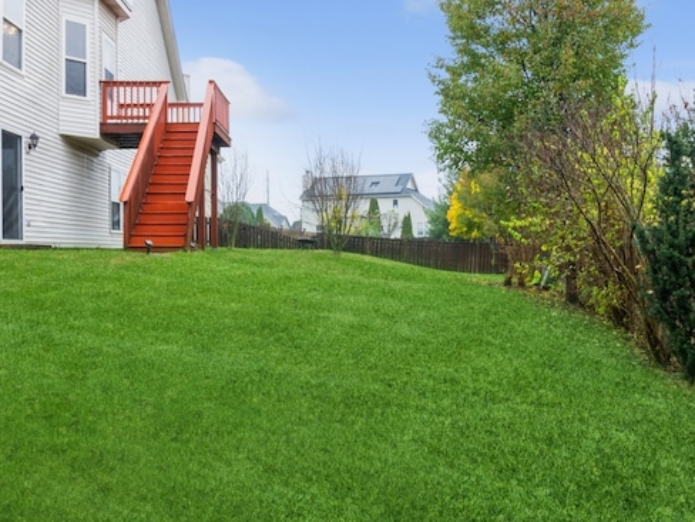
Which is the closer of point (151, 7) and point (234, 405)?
point (234, 405)

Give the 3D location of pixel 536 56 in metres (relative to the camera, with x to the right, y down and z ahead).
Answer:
(5.03, -5.44, 17.17)

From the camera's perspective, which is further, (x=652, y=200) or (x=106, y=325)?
(x=652, y=200)

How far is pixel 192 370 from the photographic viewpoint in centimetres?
500

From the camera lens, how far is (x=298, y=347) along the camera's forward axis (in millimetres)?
5794

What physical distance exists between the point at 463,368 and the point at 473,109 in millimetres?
13845

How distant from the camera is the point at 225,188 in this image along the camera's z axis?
2679cm

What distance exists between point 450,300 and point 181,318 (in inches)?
153

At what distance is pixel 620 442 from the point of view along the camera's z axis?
4.15m

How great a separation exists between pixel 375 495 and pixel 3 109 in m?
10.8

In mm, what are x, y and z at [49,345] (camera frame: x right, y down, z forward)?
(-2445, 696, 5280)

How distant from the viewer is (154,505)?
10.9 ft

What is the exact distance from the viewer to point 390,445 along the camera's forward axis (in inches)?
157

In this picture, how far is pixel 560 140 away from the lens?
26.8 feet

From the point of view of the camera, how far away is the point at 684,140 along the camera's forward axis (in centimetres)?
580

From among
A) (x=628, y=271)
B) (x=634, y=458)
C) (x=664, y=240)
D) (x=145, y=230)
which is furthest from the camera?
(x=145, y=230)

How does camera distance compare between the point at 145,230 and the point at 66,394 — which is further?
the point at 145,230

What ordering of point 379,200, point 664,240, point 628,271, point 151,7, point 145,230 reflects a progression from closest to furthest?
point 664,240 < point 628,271 < point 145,230 < point 151,7 < point 379,200

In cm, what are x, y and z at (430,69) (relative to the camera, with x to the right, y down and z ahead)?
(253, -581, 1960)

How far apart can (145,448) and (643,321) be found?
17.1ft

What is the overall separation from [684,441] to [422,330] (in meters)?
2.91

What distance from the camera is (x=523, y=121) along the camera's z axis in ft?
46.8

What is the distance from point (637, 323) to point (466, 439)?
12.9 feet
